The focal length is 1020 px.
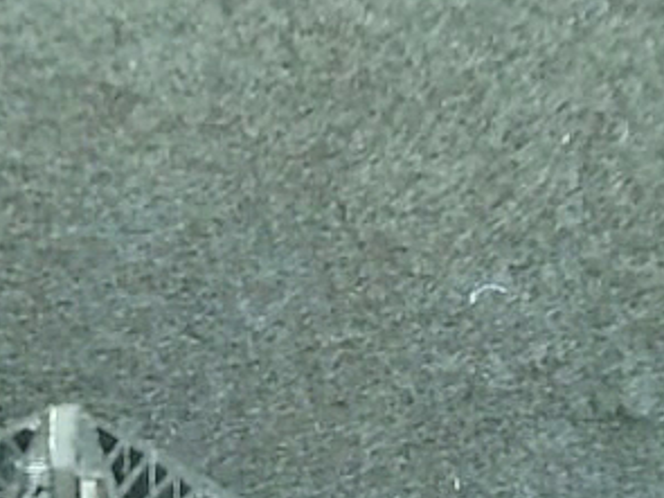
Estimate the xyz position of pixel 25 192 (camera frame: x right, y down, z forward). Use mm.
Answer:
(-41, -8, 133)

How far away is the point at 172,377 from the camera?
13.5 centimetres

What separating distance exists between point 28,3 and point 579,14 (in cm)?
7.3

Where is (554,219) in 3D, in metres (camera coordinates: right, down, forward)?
(0.029, -0.004, 0.144)

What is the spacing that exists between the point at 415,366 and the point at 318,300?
0.051 feet

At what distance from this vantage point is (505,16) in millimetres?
144

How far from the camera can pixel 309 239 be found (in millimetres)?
139

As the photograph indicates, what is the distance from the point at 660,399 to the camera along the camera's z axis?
0.146m

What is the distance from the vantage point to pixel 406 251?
0.141 metres

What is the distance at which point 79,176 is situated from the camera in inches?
5.28

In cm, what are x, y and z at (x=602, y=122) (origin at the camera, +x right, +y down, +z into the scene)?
(3.5, -1.7, 14.6)

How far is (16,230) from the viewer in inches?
5.22

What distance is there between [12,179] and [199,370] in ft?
0.118

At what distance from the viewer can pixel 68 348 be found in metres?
0.133

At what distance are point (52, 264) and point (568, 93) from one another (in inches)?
2.85

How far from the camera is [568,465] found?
0.144 m

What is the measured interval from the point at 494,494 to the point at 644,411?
0.076ft
